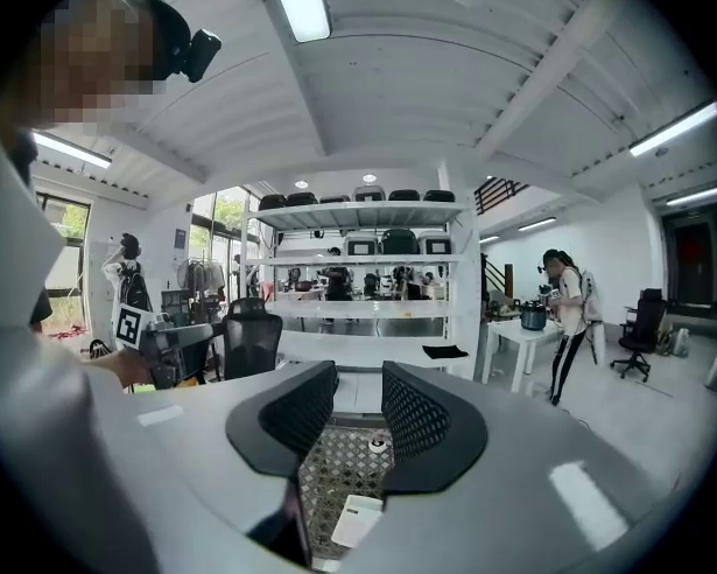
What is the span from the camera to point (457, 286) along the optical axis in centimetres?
161.8

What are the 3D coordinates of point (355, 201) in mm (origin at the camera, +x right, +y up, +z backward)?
(-31, 757, -1448)

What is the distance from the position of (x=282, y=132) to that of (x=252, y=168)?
2.116 feet

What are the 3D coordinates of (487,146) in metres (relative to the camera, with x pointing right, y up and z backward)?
(1.460, 1.553, -1.350)

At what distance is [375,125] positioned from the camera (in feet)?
4.641

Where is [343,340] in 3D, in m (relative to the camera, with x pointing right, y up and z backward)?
(-0.157, -0.555, -1.794)

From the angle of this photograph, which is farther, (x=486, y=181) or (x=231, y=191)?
(x=231, y=191)

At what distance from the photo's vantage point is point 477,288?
47.73 inches

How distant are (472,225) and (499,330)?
1.131 meters

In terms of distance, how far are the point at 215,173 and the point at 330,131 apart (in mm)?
1763

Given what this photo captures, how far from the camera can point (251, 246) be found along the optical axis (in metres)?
6.121

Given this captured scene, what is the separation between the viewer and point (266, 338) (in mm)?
1187

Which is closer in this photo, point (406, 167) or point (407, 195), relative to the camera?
point (407, 195)

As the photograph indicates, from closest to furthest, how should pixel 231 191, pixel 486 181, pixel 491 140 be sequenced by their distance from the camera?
pixel 491 140 → pixel 486 181 → pixel 231 191

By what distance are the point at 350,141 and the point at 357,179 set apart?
4292 mm

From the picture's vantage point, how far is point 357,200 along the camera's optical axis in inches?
56.45

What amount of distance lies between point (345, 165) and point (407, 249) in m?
1.313

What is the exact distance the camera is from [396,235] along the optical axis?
55.25 inches

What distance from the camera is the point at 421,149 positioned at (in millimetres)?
1633

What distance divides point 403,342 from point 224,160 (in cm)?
312.7

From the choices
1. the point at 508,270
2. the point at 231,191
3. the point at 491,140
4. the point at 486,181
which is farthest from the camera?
the point at 231,191

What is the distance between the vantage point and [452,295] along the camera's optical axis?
1688 millimetres

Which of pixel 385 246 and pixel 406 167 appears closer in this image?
pixel 385 246
